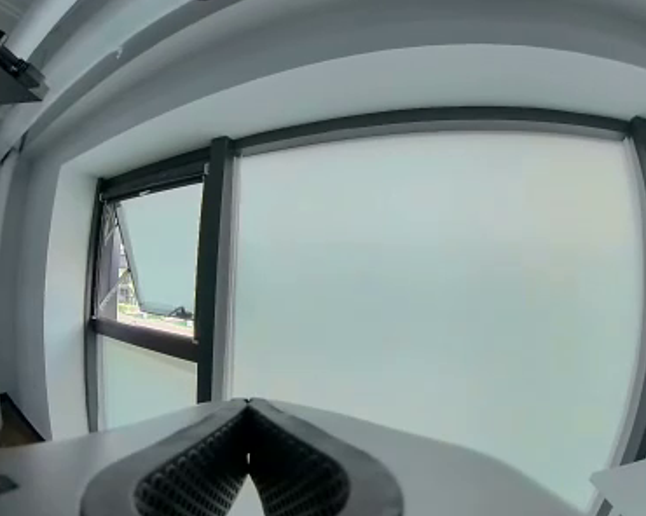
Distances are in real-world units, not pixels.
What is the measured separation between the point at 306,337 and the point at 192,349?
45.1cm

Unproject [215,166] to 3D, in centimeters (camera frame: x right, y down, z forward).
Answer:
(-40.3, -36.6, 94.3)

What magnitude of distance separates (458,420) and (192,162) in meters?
1.373

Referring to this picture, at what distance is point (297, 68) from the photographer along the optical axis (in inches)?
24.30

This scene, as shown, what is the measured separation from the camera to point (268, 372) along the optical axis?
3.040 ft

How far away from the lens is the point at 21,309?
0.928m

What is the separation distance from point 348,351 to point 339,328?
81 mm

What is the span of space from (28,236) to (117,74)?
1.147 metres

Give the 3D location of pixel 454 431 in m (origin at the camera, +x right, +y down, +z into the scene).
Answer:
(0.463, 0.553, 0.780)

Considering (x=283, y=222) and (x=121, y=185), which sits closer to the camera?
(x=283, y=222)

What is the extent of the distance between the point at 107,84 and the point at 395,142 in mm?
1150

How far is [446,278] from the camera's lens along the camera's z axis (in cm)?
83.1

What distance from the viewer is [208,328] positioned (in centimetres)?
89.5

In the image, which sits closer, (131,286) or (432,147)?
(432,147)

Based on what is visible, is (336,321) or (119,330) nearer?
(336,321)

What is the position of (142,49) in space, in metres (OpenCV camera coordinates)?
(-0.575, -0.757, 0.645)

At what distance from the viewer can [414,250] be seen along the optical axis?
2.812ft

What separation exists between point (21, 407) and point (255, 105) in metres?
2.413

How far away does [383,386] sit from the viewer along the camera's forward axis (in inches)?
33.17

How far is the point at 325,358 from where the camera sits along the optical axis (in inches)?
34.97

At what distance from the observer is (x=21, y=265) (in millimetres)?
955
